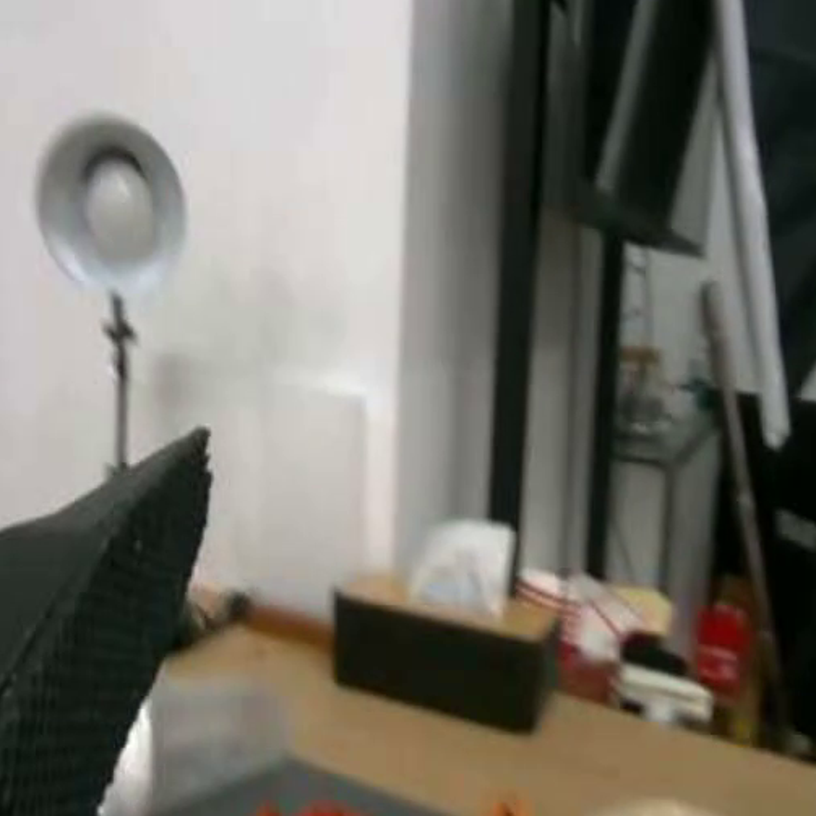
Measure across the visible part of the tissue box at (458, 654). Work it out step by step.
Physical span ≈ 23.8 cm
Endpoints: (334, 632), (554, 672)
Span in the image = √((554 - 334)² + (672 - 632)²) = 224 px
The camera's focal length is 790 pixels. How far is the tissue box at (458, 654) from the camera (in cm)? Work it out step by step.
Distance = focal length · physical span / span in the image = 790 · 23.8 / 224 = 83.9 cm
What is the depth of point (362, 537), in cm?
92.8
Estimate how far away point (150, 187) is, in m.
0.718
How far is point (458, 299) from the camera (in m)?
1.029
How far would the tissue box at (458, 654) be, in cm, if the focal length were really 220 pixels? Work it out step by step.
Distance = focal length · physical span / span in the image = 220 · 23.8 / 224 = 23.4 cm
